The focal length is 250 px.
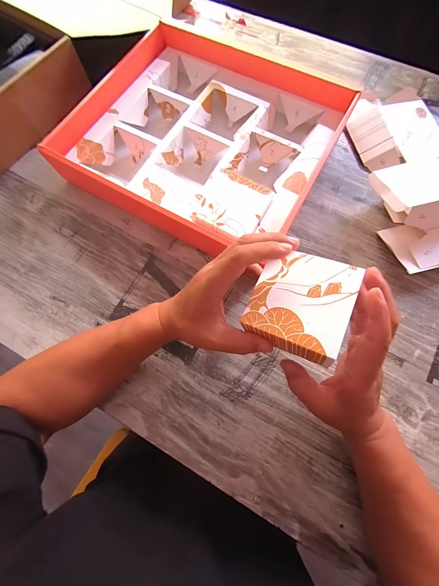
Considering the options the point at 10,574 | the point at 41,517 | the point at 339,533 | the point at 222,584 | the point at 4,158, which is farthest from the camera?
the point at 4,158

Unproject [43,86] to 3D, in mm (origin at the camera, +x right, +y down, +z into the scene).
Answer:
(-295, -344, 411)

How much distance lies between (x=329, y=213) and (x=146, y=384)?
38.0 centimetres

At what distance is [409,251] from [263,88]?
363mm

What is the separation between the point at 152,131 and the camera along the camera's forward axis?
447mm

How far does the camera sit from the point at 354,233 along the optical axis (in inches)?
15.16

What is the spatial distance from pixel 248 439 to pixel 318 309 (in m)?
0.206

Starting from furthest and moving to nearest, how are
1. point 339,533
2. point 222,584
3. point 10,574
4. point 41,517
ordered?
1. point 339,533
2. point 222,584
3. point 41,517
4. point 10,574

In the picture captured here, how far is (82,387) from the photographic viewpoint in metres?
0.274

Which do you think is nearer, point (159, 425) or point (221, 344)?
point (221, 344)

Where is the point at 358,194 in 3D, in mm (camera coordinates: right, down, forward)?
(228, -162, 404)

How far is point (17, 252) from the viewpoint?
386 mm

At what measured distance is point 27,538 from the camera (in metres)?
0.184

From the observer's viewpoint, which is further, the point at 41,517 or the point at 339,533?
the point at 339,533

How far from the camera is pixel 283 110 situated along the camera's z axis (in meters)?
0.428

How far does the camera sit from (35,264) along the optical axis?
383mm

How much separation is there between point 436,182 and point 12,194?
65.5cm

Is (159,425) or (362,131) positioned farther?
(362,131)

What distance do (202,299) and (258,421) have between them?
0.193 m

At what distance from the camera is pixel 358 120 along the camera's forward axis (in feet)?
1.388

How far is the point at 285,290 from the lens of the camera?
0.740 feet

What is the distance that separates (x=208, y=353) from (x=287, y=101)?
1.446 feet

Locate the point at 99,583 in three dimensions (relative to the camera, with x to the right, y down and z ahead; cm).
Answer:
(-9.2, 22.3, 18.9)
